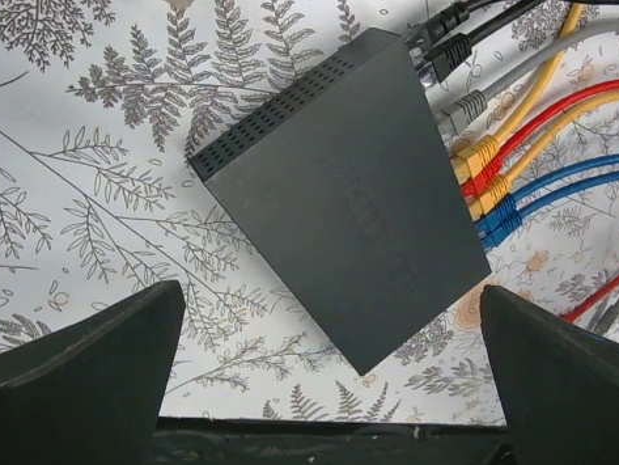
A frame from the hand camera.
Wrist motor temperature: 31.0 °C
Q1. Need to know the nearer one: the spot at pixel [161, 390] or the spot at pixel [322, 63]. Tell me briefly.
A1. Looks like the spot at pixel [161, 390].

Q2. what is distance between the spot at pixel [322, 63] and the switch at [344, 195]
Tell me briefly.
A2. approx 5.8 centimetres

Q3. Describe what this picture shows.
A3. A dark grey network box with several coloured cables plugged into one side lies on a white surface printed with plants, with two dark gripper fingers at the lower edges of the view.

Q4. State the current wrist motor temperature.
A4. 31.0 °C

